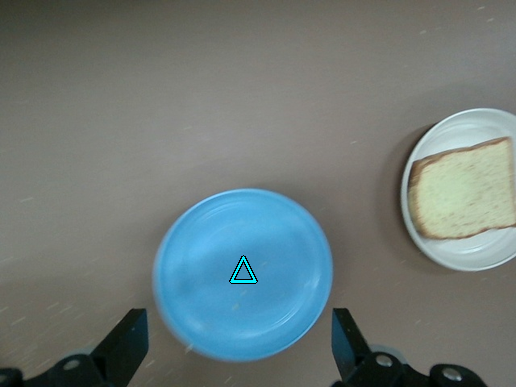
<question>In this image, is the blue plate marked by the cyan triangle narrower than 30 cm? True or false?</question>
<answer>true</answer>
